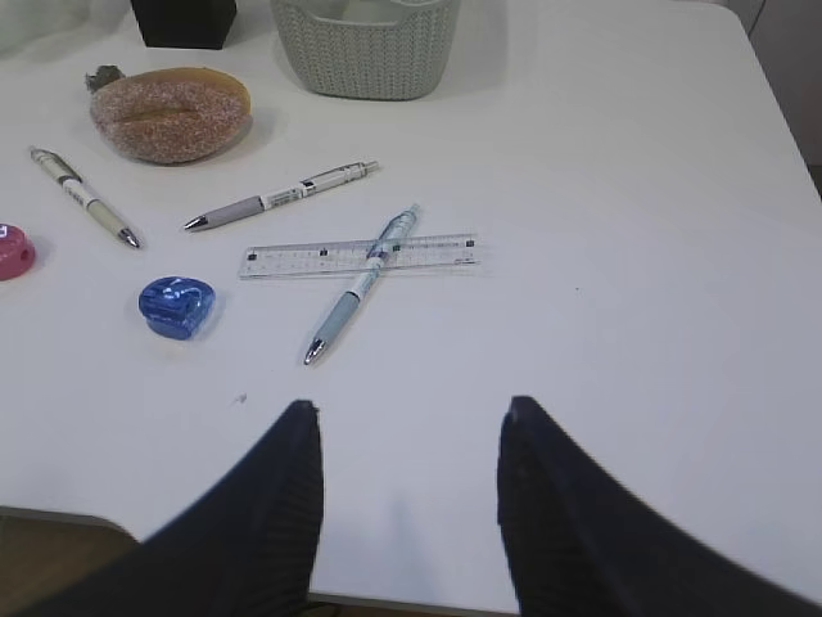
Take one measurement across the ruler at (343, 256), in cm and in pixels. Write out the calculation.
Physical size ≈ 16.1 cm
Edges: (242, 263), (477, 249)
Size in pixels = √((477 − 242)² + (263 − 249)²) = 235 px
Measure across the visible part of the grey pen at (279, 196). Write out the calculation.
Physical size ≈ 14.8 cm
Edges: (185, 229), (376, 163)
Size in pixels = √((376 − 185)² + (229 − 163)²) = 202 px
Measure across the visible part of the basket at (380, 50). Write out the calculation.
Physical size ≈ 13.3 cm
Edges: (285, 50), (448, 50)
Size in pixels = 448 − 285 = 163 px
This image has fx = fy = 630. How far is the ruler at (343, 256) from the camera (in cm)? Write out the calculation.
Depth = focal length × physical size ÷ size in pixels = 630 × 16.1 ÷ 235 = 43.2 cm
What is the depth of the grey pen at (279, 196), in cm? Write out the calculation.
Depth = focal length × physical size ÷ size in pixels = 630 × 14.8 ÷ 202 = 46.2 cm
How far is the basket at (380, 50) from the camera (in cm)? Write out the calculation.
Depth = focal length × physical size ÷ size in pixels = 630 × 13.3 ÷ 163 = 51.4 cm
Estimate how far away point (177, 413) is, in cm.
35.9
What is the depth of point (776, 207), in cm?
47.1
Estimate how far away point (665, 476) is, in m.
0.340
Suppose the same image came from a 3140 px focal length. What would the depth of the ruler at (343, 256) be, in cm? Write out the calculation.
Depth = focal length × physical size ÷ size in pixels = 3140 × 16.1 ÷ 235 = 215.1 cm
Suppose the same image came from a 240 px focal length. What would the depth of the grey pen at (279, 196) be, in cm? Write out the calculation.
Depth = focal length × physical size ÷ size in pixels = 240 × 14.8 ÷ 202 = 17.6 cm
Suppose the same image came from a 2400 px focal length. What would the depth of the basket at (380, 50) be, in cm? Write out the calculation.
Depth = focal length × physical size ÷ size in pixels = 2400 × 13.3 ÷ 163 = 195.8 cm
